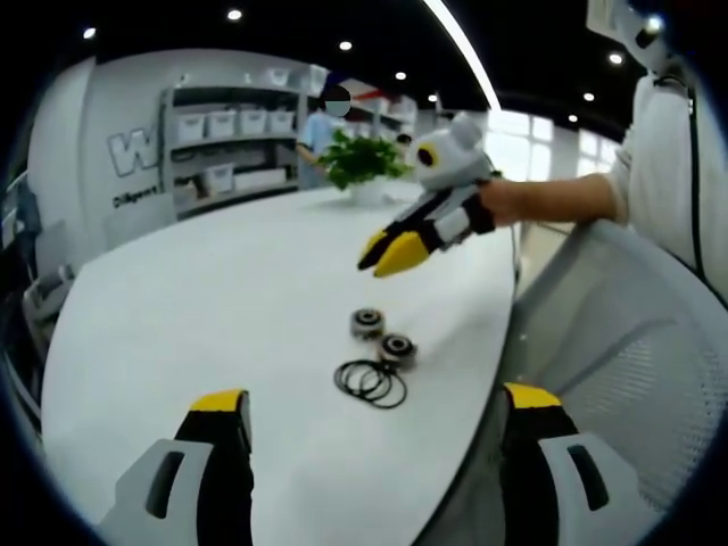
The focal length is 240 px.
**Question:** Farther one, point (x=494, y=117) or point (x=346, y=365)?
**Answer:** It would be point (x=494, y=117).

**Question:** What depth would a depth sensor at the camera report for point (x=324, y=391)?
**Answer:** About 0.2 meters from the camera.

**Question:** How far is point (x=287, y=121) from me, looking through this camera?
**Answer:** Estimated at 1.9 meters.

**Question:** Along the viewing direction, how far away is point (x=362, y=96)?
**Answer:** That's 3.1 meters.

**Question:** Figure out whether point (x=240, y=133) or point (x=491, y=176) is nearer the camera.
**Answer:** Point (x=491, y=176) is nearer the lens.

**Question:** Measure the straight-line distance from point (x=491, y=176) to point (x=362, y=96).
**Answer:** 4.0 meters

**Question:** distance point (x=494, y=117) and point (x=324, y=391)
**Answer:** Roughly 5.1 meters.

